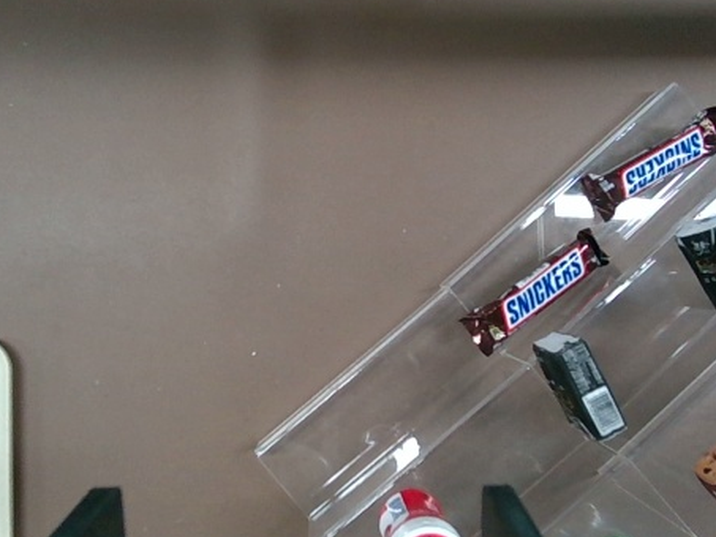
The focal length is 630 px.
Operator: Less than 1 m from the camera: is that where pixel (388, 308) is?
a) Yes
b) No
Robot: a) Yes
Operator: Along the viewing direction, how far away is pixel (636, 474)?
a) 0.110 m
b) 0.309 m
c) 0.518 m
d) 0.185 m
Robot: c) 0.518 m
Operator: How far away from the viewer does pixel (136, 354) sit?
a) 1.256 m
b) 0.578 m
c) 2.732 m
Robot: b) 0.578 m
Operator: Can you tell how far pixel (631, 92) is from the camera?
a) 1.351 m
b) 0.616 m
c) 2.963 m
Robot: b) 0.616 m
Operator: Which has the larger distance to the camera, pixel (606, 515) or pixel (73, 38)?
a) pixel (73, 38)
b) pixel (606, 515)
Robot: a) pixel (73, 38)
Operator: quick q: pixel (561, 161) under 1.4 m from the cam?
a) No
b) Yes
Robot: b) Yes
